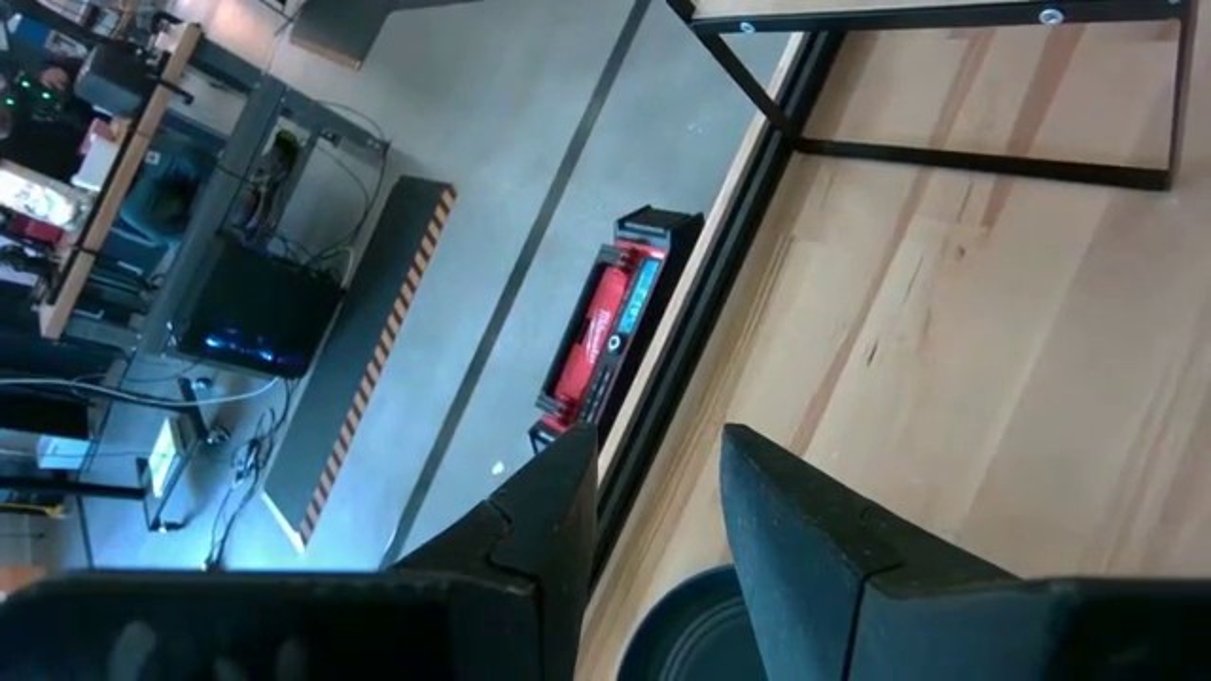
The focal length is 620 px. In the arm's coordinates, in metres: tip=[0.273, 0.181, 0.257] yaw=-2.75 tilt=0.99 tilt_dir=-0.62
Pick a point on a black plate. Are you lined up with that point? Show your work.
Black plate: pixel (691, 642)
Where the gripper would land if lowered vertically: (975, 562)
Offset right in the image ≈ -0.153 m
Offset up in the image ≈ -0.036 m
Image right, in the arm's axes = (cos(yaw), sin(yaw)) = (cos(-2.75), sin(-2.75)) = (-0.924, -0.382)
Image up, in the arm's axes = (-sin(yaw), cos(yaw)) = (0.382, -0.924)
Move = offset right · image right + offset up · image up = -0.153 · (-0.924, -0.382) + (-0.036) · (0.382, -0.924) = (0.128, 0.092) m
Goal = tip + move = (0.273, 0.181) + (0.128, 0.092) = (0.401, 0.273) m
Distance to move = √(0.128² + 0.092²) = 0.158 m
Lined up (within 0.02 m)? 0.158 ≥ 0.02, so no
